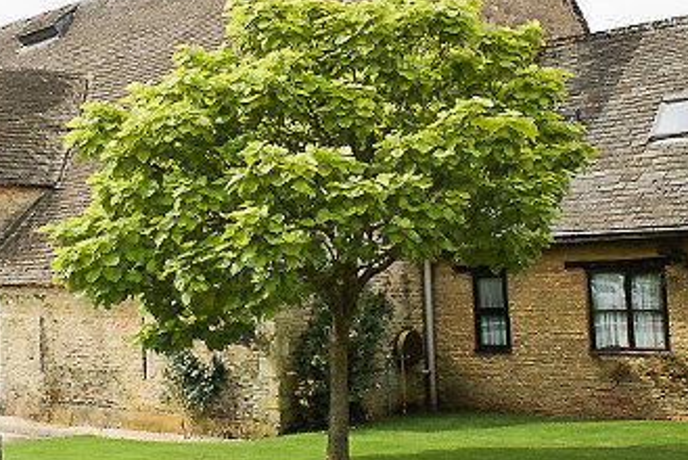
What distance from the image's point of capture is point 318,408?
18.6 meters

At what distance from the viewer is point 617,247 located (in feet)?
61.7

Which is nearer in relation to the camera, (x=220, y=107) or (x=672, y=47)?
(x=220, y=107)

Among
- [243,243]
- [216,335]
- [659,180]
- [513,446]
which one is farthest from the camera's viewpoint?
[659,180]

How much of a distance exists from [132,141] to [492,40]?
14.1ft

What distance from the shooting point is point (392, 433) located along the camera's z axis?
1778 cm

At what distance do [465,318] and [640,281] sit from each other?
3280 millimetres

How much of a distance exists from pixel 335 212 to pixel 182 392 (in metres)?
8.56

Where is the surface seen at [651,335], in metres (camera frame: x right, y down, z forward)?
(4.91, 1.67, 18.66)

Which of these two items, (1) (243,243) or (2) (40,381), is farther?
(2) (40,381)

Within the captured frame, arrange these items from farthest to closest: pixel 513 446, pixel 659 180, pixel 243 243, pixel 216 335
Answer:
pixel 659 180
pixel 513 446
pixel 216 335
pixel 243 243

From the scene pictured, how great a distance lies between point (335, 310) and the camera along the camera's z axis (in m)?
13.4

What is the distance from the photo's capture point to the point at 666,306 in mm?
18408

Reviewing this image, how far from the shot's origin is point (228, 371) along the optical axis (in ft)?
61.4

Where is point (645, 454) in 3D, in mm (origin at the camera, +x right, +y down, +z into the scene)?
(3795, 2833, 14837)

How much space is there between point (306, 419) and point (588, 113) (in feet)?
25.6

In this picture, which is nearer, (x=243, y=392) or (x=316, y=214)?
(x=316, y=214)

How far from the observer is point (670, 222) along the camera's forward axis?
17.8m

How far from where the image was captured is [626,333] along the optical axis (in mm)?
18900

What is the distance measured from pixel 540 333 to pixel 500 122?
8637mm

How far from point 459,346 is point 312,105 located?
9.02 meters

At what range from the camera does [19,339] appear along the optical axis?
21.8 metres

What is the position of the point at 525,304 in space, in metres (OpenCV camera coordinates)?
(3.11, 1.26, 19.77)
